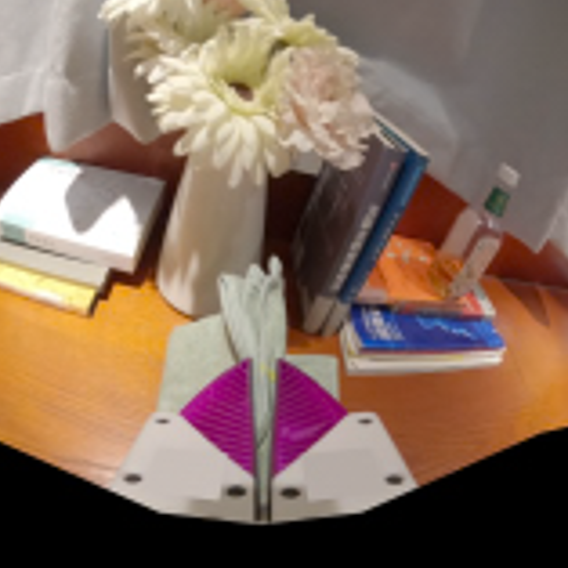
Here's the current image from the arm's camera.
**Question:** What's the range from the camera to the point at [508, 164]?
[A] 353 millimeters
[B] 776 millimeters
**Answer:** A

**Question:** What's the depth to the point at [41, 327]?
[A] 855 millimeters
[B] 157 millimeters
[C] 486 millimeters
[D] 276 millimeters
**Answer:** D

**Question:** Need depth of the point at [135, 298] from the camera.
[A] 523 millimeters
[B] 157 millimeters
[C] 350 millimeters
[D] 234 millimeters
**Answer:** C

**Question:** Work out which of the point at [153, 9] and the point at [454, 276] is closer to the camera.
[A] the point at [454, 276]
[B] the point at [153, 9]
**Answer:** B

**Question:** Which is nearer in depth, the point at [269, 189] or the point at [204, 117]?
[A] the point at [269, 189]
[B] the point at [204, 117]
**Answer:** B

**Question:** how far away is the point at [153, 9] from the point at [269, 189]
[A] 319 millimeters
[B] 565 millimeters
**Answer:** A

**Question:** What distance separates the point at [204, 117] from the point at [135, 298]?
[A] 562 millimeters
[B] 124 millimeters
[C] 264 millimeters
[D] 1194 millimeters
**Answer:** C

